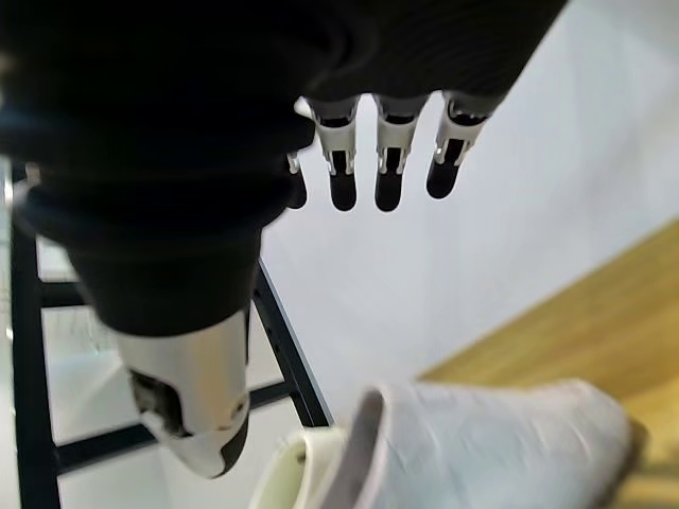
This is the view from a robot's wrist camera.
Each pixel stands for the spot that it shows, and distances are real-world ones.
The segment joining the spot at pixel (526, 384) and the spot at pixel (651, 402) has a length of 6.6 centimeters.
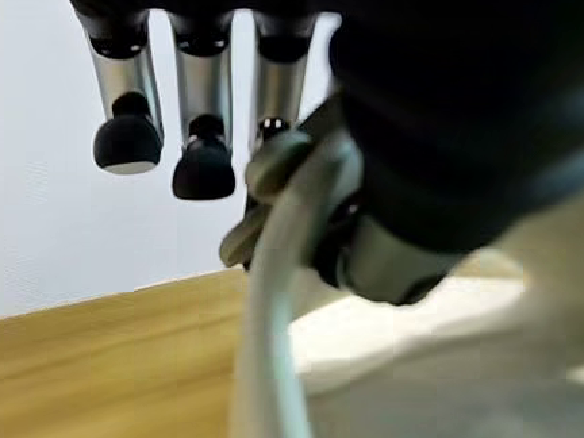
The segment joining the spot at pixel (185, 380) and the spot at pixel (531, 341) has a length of 12.6 centimeters.
